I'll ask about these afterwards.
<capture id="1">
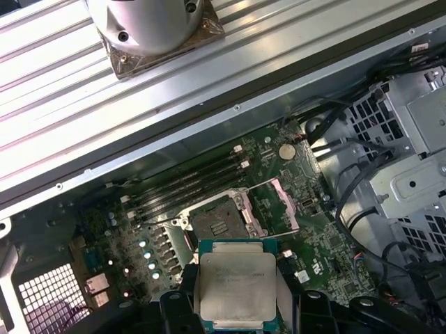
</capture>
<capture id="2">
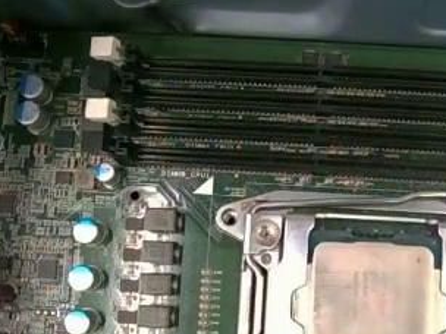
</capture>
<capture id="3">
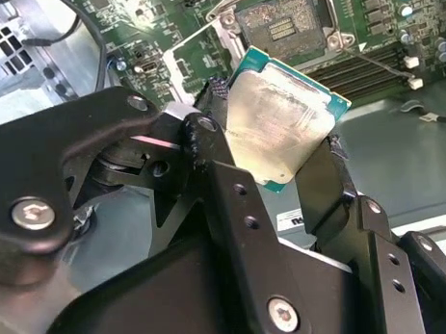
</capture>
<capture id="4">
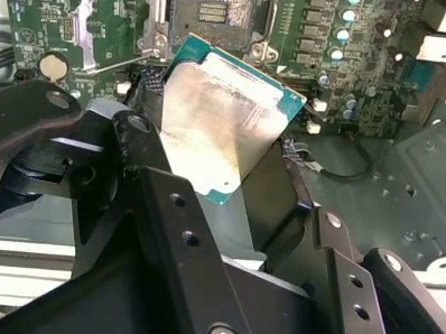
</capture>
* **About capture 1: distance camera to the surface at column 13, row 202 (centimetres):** 19.5
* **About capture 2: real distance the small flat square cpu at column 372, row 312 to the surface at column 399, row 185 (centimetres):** 4.3
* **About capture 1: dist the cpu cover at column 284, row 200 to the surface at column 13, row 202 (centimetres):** 25.8
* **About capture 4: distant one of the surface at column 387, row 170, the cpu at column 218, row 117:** surface at column 387, row 170
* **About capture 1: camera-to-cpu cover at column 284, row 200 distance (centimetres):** 32.5
